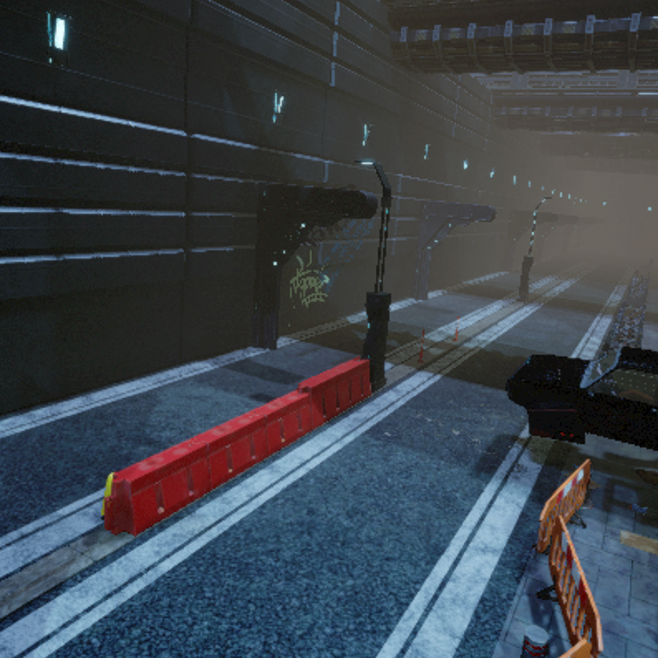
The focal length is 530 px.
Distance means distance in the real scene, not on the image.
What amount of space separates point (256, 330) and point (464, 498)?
30.0 ft

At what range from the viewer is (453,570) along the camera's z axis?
7158 millimetres

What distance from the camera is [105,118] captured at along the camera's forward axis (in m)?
11.3

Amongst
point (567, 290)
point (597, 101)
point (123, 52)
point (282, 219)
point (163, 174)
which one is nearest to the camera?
point (123, 52)

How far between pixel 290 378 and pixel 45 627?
8.40 meters

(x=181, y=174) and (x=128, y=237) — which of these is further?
(x=181, y=174)

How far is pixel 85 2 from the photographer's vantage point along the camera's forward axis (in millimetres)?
10588

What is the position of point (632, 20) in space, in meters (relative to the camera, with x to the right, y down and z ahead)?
(9.49, -9.65, 15.26)

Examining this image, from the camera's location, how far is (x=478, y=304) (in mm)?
26458

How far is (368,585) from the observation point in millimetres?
6853

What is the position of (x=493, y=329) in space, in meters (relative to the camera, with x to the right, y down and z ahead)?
(6.82, -0.04, 21.28)

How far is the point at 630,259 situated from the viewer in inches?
2622

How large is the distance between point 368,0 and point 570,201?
190 ft

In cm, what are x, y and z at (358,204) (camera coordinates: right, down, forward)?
(83, -330, 1379)

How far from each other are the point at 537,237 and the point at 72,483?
49.7 m

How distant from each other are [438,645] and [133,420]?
7.50 m

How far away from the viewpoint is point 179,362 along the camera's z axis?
1484 centimetres

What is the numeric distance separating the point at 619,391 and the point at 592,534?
11.5 ft

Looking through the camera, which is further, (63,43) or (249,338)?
(249,338)

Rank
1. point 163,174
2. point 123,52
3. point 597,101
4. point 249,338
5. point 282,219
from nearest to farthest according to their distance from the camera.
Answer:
1. point 123,52
2. point 163,174
3. point 282,219
4. point 249,338
5. point 597,101

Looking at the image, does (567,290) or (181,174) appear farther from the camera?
(567,290)

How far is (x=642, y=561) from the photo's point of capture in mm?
7458

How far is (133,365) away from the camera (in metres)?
13.4
